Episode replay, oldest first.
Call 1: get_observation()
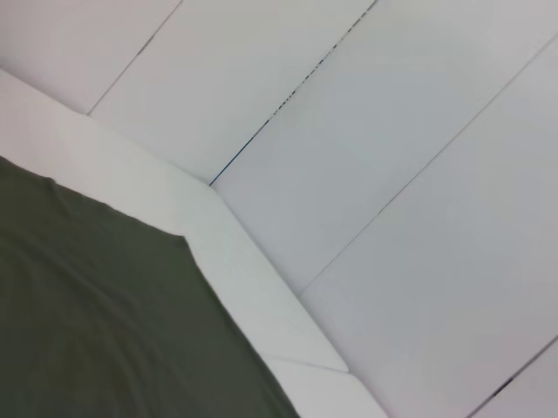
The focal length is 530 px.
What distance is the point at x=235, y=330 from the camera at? 28.4 inches.
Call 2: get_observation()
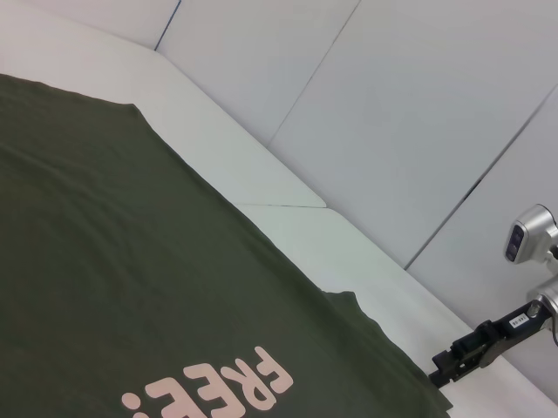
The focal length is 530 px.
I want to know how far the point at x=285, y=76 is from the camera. 41.9 inches.
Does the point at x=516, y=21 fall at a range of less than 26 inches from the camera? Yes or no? No.
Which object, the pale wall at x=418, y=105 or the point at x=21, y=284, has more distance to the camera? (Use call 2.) The pale wall at x=418, y=105.
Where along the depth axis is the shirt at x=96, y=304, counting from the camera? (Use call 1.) 20.7 inches.
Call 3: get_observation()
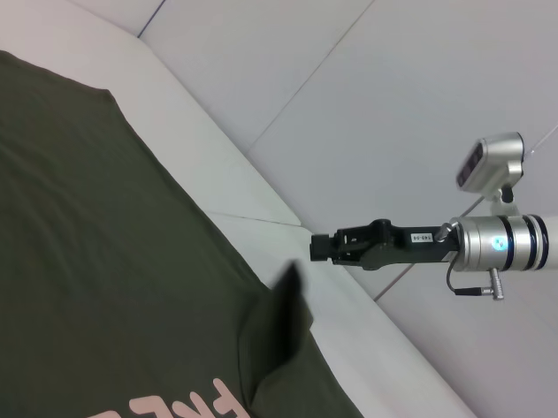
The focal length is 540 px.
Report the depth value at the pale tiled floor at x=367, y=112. 36.9 inches.
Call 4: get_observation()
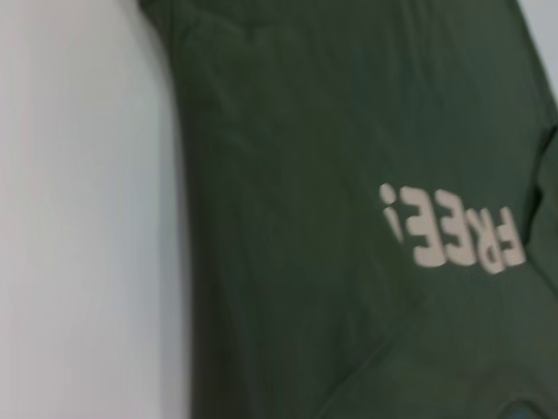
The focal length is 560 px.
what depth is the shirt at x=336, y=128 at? 13.2 inches.
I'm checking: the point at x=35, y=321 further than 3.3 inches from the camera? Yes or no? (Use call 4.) Yes.
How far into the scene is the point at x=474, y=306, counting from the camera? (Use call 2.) 34.9 inches.
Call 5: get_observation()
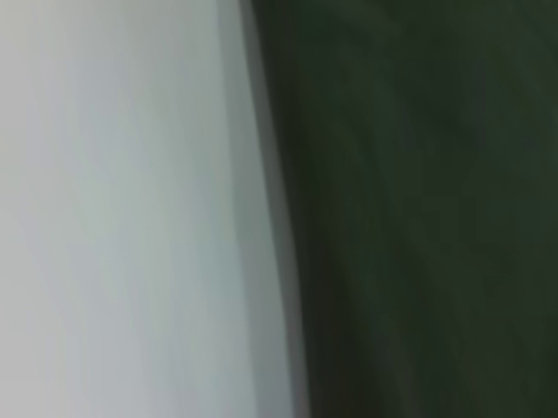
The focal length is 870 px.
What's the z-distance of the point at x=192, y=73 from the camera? 8.4 inches.
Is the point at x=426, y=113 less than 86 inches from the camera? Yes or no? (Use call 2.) Yes.
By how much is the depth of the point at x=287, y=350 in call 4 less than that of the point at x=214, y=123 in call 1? 36.4 inches.
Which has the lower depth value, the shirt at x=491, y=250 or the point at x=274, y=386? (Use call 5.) The point at x=274, y=386.
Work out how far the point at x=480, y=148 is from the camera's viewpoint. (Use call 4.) 18.0 inches.
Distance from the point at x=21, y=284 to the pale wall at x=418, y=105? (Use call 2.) 28.7 inches.
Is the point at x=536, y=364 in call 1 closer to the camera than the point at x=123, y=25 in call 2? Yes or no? Yes.
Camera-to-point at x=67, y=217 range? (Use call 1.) 24.7 inches.
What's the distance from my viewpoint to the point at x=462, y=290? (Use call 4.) 14.5 inches.
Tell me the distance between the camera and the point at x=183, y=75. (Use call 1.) 41.6 inches.
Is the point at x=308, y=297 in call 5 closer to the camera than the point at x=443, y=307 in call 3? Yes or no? Yes.
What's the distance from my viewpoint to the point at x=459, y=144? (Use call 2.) 35.0 inches.
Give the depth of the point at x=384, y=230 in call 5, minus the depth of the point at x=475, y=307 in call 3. -24.1 inches.
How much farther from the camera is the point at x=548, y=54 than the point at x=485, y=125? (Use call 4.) 7.4 inches.
